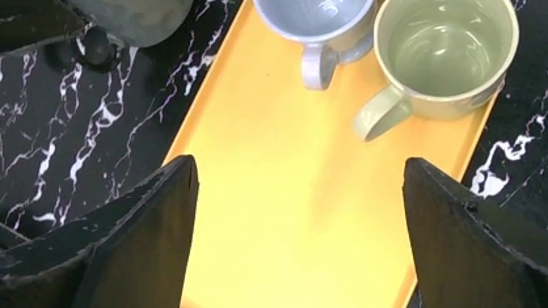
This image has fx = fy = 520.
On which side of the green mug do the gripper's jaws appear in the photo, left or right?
Left
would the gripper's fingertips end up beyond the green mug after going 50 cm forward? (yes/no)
Yes
